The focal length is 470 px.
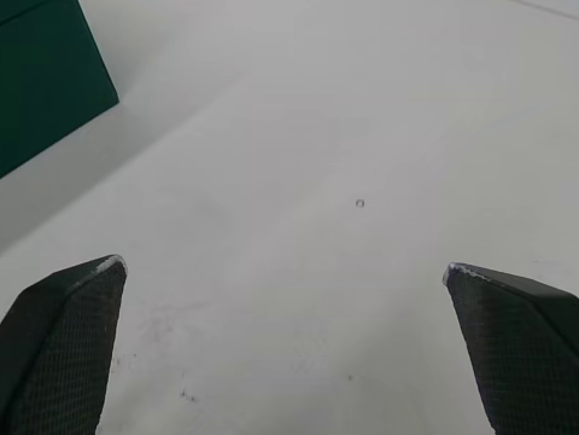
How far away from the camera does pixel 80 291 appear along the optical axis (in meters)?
0.074

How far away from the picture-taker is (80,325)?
0.238 feet

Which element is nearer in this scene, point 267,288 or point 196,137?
point 267,288

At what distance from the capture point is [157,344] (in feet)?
0.474

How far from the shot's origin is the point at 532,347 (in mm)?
74

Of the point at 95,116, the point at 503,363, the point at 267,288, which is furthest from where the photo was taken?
the point at 95,116

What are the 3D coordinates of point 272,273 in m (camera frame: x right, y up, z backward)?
(-0.006, -0.019, -0.159)

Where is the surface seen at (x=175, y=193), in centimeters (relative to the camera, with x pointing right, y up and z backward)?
(-4.6, 0.9, -18.5)

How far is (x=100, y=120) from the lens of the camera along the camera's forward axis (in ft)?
0.706

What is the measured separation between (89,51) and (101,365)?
158 mm

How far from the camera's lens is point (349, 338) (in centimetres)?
14.2

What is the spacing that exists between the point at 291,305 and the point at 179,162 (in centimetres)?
8.2

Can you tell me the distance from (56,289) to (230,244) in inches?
3.84

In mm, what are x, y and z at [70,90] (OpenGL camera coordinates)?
(-95, 55, -199)

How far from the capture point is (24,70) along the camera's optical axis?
18.0cm

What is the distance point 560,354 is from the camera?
6.9 centimetres

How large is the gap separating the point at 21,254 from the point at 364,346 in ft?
0.428

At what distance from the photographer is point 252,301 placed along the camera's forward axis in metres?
0.153

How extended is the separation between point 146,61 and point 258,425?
7.40 inches

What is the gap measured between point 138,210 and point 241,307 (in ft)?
0.201

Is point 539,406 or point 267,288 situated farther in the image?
point 267,288

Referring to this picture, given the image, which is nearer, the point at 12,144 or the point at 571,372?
the point at 571,372

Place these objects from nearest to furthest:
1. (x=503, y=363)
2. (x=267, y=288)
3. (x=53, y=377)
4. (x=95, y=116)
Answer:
(x=53, y=377)
(x=503, y=363)
(x=267, y=288)
(x=95, y=116)
